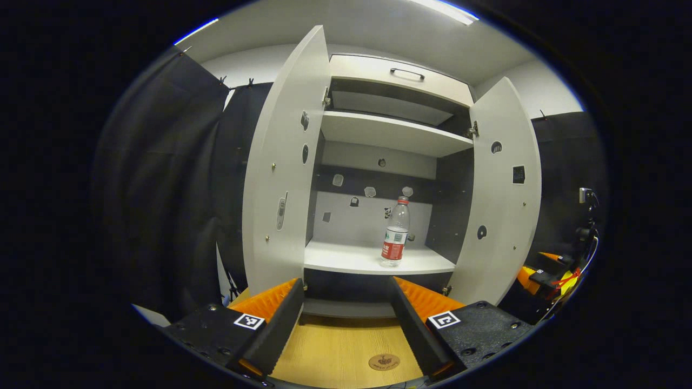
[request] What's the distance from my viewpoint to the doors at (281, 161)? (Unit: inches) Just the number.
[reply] 8
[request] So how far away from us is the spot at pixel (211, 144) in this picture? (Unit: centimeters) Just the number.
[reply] 74
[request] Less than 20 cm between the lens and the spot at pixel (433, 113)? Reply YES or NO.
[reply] NO
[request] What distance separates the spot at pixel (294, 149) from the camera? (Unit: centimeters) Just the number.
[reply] 25
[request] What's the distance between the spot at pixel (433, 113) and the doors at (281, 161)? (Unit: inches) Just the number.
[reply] 24
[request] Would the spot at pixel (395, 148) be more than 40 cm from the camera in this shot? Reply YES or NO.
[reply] YES
